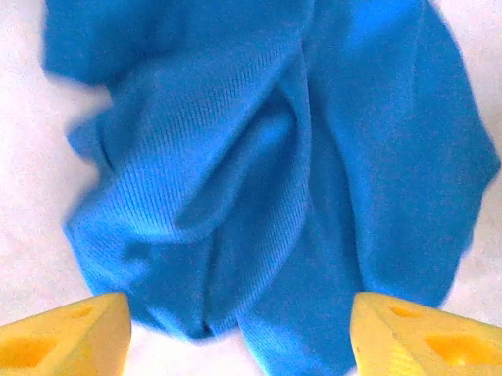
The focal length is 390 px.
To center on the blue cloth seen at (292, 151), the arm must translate right.
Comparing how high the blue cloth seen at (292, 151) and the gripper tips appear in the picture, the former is higher.
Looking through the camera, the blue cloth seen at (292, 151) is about 180 mm away.
